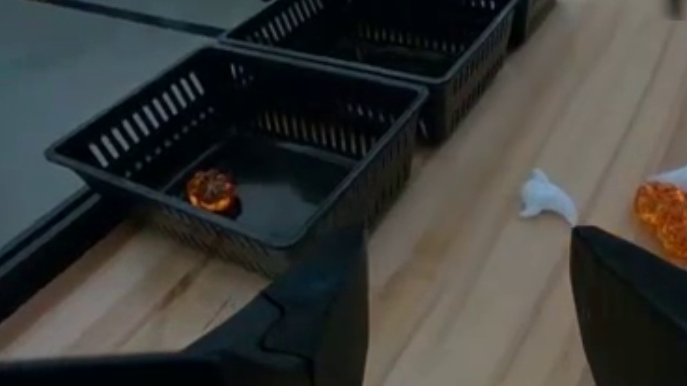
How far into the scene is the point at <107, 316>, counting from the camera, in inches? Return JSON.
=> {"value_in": 11.6}
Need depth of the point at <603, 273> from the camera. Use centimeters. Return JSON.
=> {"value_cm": 8.8}
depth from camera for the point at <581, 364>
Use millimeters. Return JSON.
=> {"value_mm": 219}
